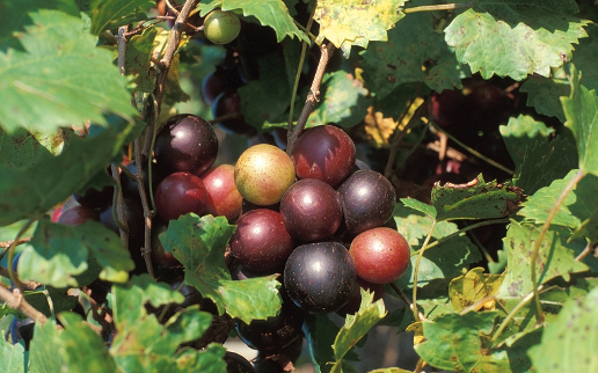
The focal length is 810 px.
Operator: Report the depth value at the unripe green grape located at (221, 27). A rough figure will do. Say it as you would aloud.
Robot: Twelve inches
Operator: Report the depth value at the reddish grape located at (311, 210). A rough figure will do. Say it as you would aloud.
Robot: Eleven inches
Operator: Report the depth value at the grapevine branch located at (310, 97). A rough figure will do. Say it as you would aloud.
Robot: Twelve inches
